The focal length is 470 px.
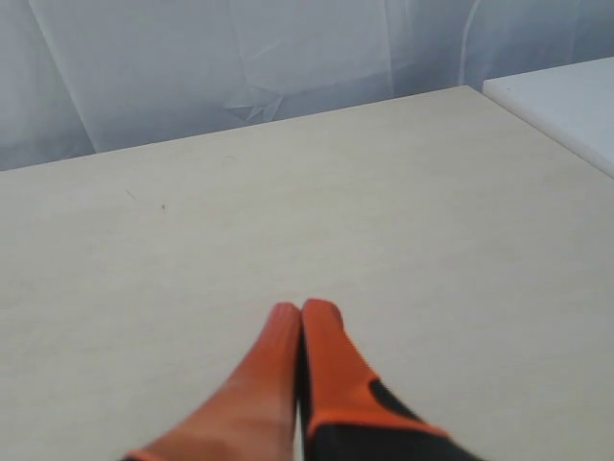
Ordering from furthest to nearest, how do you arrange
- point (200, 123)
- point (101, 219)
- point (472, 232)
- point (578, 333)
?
point (200, 123)
point (101, 219)
point (472, 232)
point (578, 333)

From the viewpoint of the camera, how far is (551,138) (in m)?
0.530

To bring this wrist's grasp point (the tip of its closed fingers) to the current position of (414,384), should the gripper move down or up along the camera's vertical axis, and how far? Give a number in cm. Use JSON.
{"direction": "down", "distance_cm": 7.8}

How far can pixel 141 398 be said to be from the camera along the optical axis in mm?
317

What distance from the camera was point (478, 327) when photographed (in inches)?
12.98

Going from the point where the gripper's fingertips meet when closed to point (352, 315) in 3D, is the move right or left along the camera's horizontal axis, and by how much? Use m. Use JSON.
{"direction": "right", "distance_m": 0.035}

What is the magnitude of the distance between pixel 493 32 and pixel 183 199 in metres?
0.504

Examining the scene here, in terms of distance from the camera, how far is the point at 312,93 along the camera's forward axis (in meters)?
0.696

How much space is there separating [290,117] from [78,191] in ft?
1.014

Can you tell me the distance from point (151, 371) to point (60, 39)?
18.82 inches

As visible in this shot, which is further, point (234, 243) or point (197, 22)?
point (197, 22)

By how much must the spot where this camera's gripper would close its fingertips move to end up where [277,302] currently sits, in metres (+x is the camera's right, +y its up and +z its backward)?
(-0.021, -0.040, -0.254)

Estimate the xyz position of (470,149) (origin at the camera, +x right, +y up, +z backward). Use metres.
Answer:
(0.185, 0.069, -0.533)

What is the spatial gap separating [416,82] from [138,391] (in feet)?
1.884

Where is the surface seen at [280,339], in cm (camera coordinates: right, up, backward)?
(-0.5, -2.6, -9.4)

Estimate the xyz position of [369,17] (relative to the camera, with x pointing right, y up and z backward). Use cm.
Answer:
(8.8, 26.4, -65.1)

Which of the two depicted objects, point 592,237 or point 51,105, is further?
point 51,105

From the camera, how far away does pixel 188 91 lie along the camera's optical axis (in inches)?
26.33

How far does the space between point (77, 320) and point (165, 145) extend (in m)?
0.311

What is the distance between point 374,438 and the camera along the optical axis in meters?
0.064

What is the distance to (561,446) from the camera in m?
0.258

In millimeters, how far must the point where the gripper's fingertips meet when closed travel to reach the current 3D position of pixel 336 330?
23

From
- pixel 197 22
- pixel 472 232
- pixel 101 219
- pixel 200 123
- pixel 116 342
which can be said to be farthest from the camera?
pixel 200 123

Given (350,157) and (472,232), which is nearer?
(472,232)

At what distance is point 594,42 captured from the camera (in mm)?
722

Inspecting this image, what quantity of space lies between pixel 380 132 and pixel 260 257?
0.863ft

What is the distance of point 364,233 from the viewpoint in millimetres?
430
